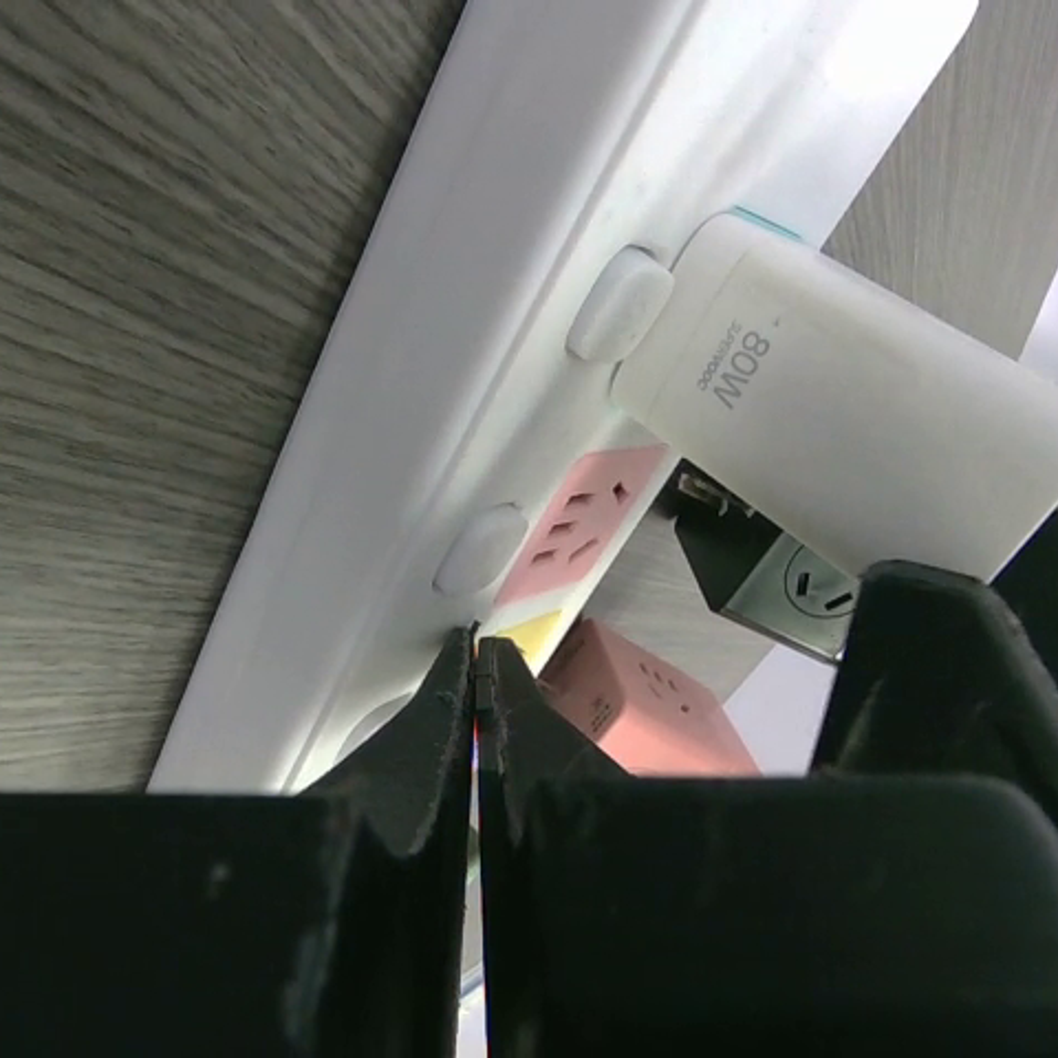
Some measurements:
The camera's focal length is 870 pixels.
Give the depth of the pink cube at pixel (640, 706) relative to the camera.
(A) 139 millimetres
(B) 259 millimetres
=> B
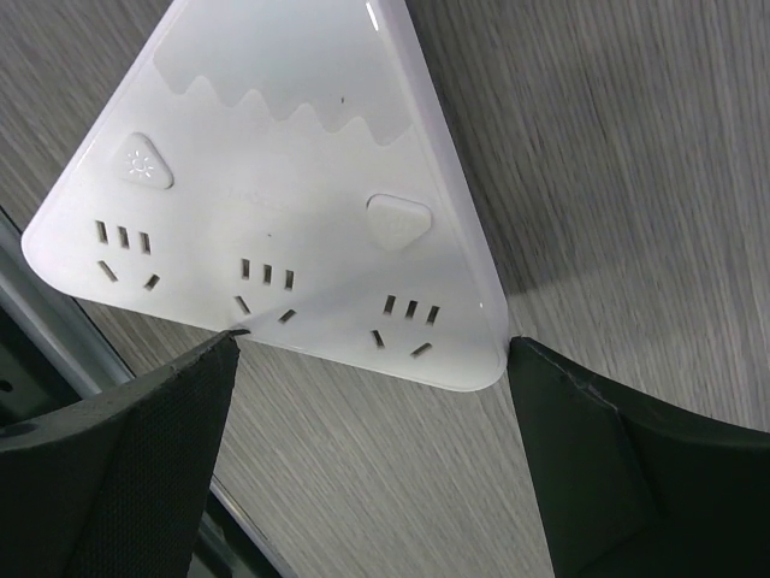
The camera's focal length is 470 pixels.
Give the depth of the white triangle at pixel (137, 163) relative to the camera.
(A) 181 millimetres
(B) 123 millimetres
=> B
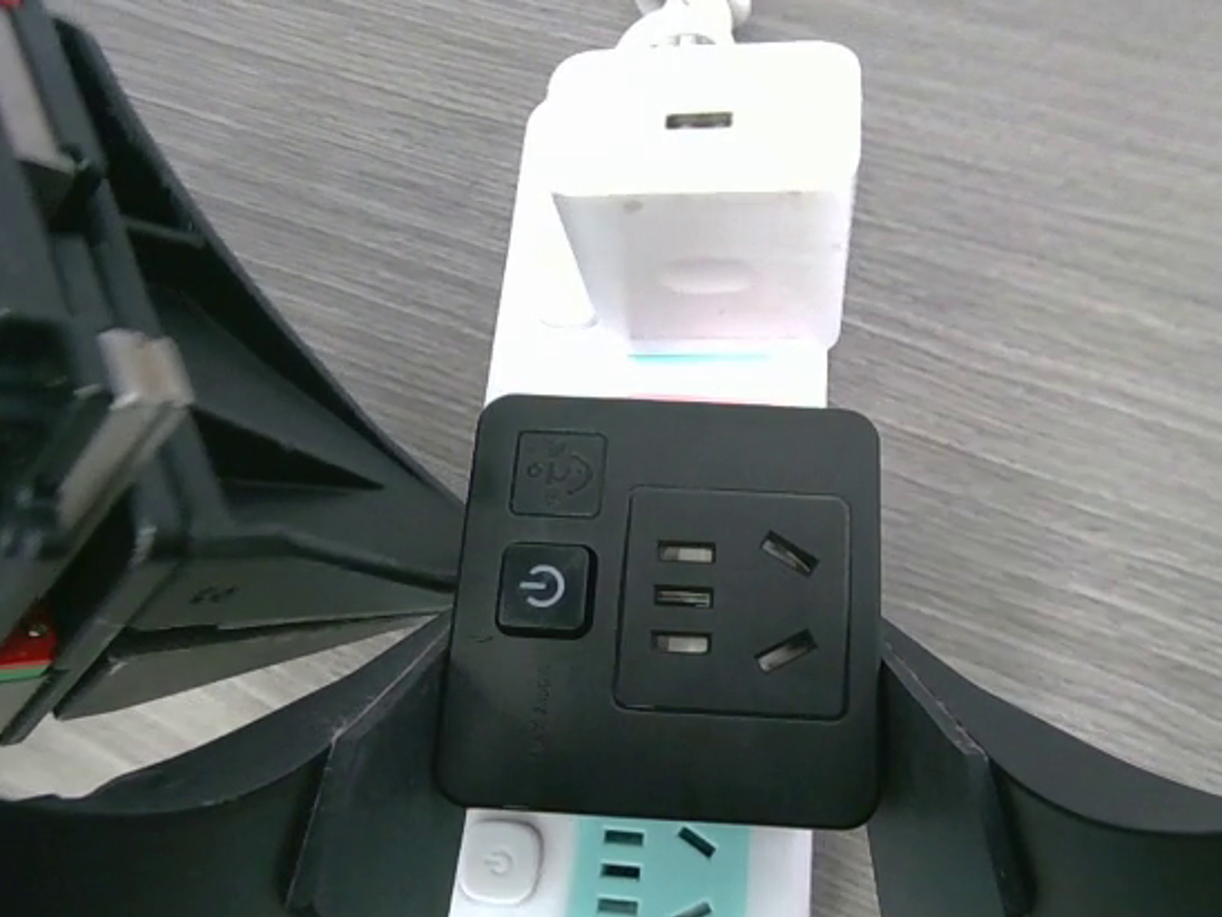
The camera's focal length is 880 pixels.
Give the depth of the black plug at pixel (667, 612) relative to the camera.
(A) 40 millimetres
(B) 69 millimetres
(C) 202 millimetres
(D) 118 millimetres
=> D
